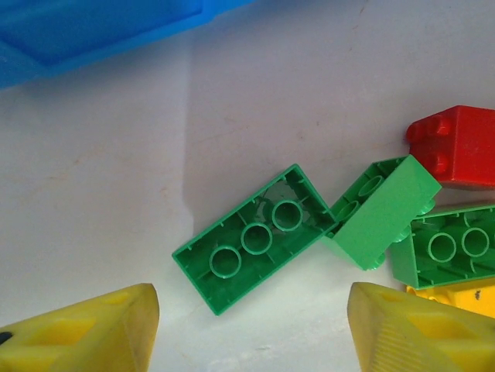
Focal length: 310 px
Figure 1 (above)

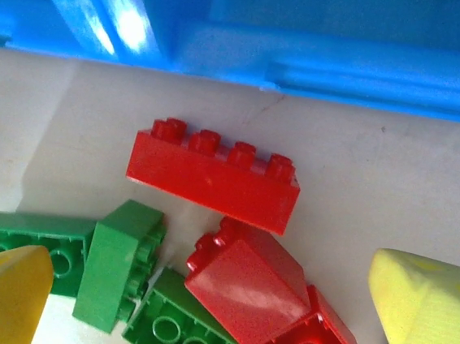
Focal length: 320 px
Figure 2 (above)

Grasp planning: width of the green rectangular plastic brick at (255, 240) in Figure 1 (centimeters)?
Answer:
3.1 cm
